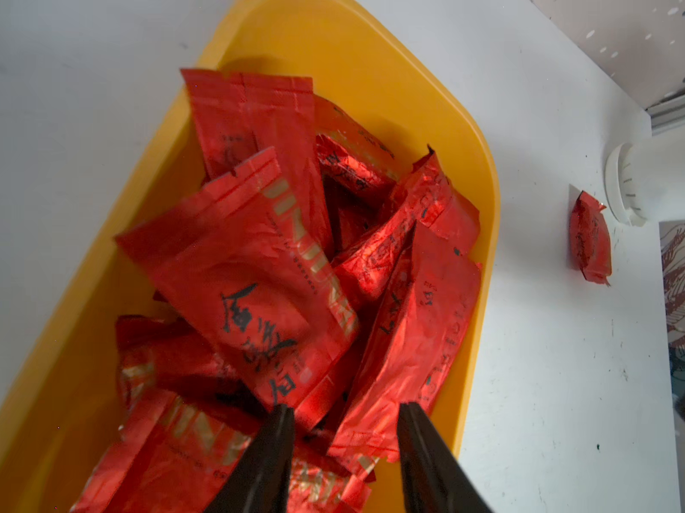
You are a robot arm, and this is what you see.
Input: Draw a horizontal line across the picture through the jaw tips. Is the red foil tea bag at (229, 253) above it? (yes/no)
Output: Yes.
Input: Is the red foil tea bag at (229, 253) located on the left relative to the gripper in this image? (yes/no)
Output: Yes.
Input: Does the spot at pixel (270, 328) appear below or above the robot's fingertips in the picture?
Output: Above.
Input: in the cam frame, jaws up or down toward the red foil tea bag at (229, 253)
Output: Up.
